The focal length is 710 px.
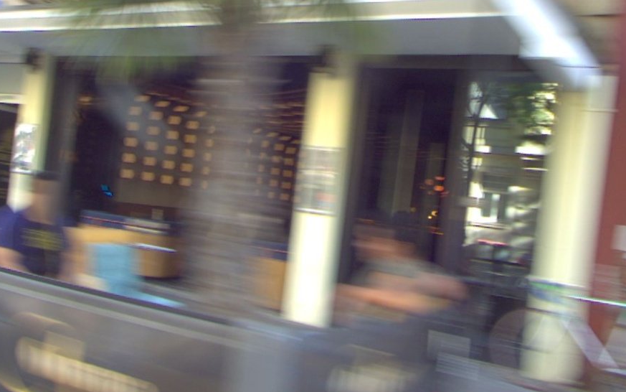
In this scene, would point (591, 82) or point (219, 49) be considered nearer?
point (219, 49)

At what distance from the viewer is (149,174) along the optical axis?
11741 millimetres

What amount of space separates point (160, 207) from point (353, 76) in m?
5.63

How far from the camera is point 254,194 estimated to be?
9.66ft

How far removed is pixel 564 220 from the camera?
6.46 meters

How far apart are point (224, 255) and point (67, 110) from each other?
8145 millimetres

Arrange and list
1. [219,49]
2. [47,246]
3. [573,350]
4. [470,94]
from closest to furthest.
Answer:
[219,49] → [47,246] → [573,350] → [470,94]

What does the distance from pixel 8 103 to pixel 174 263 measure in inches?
143

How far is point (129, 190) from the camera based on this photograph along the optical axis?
11.6m

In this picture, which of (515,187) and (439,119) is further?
(515,187)

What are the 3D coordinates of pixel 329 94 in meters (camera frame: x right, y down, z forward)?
(0.17, -1.07, 7.78)

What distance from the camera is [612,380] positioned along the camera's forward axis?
6054 mm

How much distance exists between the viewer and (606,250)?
6.22 m

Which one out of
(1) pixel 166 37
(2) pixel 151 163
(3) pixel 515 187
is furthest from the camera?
(3) pixel 515 187

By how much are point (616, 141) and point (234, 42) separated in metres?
4.64

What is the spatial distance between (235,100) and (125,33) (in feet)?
2.75

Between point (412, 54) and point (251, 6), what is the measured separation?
15.2ft

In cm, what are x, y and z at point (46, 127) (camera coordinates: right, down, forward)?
(-392, -97, 1031)

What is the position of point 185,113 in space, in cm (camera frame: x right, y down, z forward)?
(-228, -141, 1260)

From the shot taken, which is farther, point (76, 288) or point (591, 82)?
point (591, 82)

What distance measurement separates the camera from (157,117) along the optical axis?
11.7 metres

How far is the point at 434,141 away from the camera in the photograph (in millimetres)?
12119

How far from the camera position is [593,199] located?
6.31m
